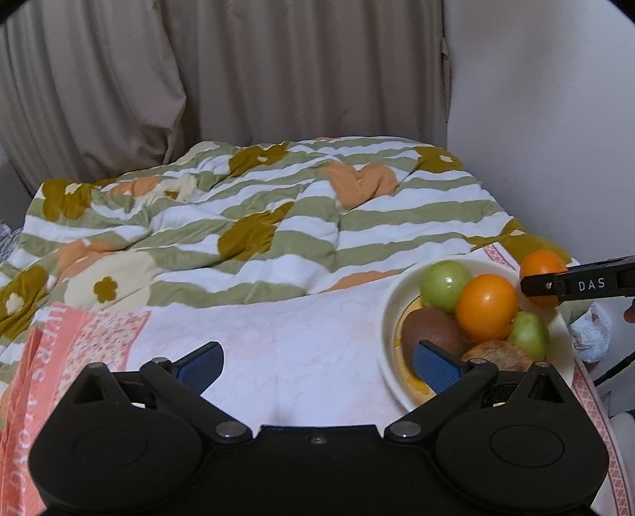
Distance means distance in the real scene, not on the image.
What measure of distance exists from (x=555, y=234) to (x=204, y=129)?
138.4 centimetres

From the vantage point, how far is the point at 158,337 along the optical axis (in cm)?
29.3

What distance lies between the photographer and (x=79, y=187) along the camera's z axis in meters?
0.747

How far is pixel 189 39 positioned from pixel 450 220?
3.809ft

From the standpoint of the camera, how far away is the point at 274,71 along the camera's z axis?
1.009 m

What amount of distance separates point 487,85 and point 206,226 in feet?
3.432

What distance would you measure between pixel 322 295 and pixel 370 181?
22.10 inches

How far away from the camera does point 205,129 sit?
111.4cm

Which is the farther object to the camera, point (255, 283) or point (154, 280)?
point (154, 280)

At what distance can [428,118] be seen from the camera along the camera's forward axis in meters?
1.164

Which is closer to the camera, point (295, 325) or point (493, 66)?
point (295, 325)

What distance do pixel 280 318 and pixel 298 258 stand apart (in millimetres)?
272

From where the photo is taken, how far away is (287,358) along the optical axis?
10.46 inches

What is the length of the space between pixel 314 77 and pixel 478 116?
0.678m

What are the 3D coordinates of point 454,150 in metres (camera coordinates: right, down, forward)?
(0.596, -0.558, 1.125)

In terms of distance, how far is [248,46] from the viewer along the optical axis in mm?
906

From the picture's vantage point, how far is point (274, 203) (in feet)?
2.552

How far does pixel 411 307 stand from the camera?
11.21 inches

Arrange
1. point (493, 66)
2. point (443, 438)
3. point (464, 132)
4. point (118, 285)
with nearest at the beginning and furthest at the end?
point (443, 438), point (118, 285), point (493, 66), point (464, 132)

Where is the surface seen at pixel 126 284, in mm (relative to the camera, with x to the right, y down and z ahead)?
(-452, 19, 592)

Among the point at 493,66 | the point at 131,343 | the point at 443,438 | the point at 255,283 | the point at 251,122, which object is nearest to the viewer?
the point at 443,438

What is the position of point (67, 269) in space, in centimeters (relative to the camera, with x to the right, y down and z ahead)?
(-71.7, -2.2, 61.9)
